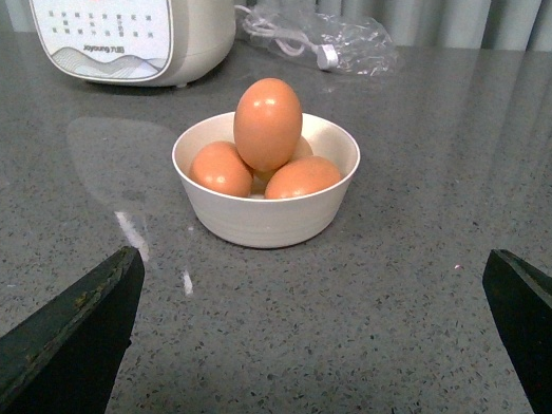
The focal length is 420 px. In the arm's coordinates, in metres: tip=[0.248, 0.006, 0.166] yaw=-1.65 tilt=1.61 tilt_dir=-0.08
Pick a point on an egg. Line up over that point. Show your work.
Egg: pixel (267, 124)
Where the gripper would land: below the picture
Gap right in the picture ≈ -0.011 m
Gap up in the picture ≈ 0.157 m
Picture right, in the arm's axes = (cos(yaw), sin(yaw)) = (cos(-1.65), sin(-1.65)) = (-0.079, -0.997)
Picture up, in the arm's axes = (-sin(yaw), cos(yaw)) = (0.997, -0.079)
Move = gap right × picture right + gap up × picture up = -0.011 × (-0.079, -0.997) + 0.157 × (0.997, -0.079) = (0.157, -0.001) m
New position = tip + move = (0.248, 0.006) + (0.157, -0.001) = (0.405, 0.005) m
Distance to move = √(0.157² + (-0.001)²) = 0.157 m
Lined up to begin with (within 0.02 m)? 0.157 ≥ 0.02, so no
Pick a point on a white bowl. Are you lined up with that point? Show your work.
White bowl: pixel (265, 212)
Where the gripper would land: below the picture
Gap right in the picture ≈ -0.013 m
Gap up in the picture ≈ 0.113 m
Picture right, in the arm's axes = (cos(yaw), sin(yaw)) = (cos(-1.65), sin(-1.65)) = (-0.079, -0.997)
Picture up, in the arm's axes = (-sin(yaw), cos(yaw)) = (0.997, -0.079)
Move = gap right × picture right + gap up × picture up = -0.013 × (-0.079, -0.997) + 0.113 × (0.997, -0.079) = (0.114, 0.004) m
New position = tip + move = (0.248, 0.006) + (0.114, 0.004) = (0.362, 0.010) m
Distance to move = √(0.114² + 0.004²) = 0.114 m
Lined up (within 0.02 m)? 0.114 ≥ 0.02, so no
